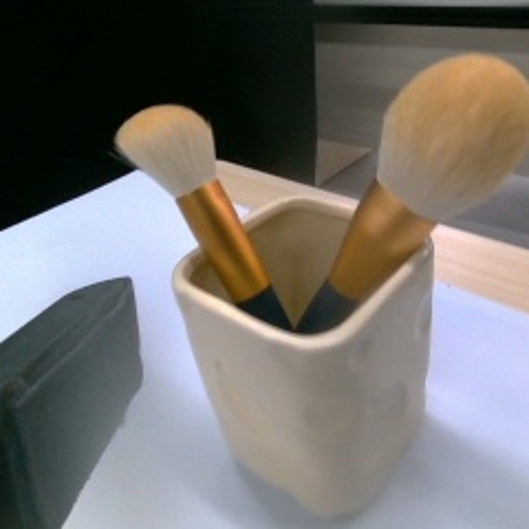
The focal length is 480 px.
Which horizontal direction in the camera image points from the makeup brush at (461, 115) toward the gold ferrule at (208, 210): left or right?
Left.
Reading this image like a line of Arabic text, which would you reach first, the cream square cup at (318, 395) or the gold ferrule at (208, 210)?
The cream square cup.
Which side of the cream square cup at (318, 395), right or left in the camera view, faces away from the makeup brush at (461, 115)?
Left.
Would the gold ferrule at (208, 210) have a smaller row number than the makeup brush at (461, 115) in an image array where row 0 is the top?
No.
